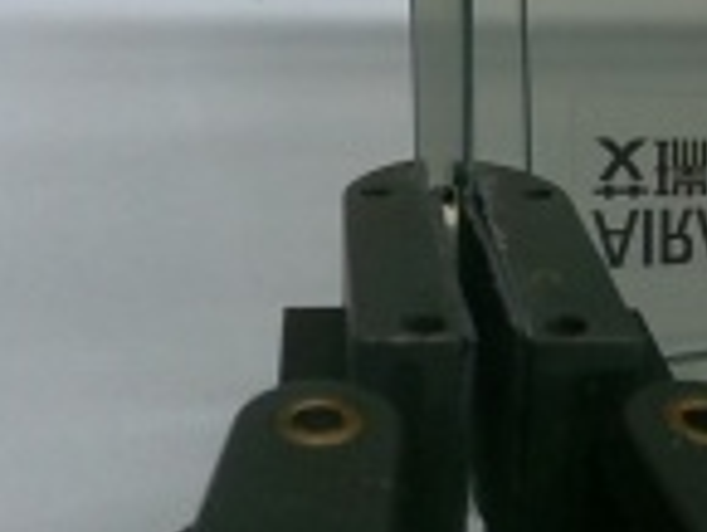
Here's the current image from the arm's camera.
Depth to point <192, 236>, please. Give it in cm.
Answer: 16.8 cm or so.
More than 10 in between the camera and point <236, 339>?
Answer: No
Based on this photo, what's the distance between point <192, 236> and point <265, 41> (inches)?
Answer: Roughly 1.7 in in a straight line.
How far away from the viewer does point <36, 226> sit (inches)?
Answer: Close to 6.3 in.
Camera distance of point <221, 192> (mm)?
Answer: 174 mm, roughly.
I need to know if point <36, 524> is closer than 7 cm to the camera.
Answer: No
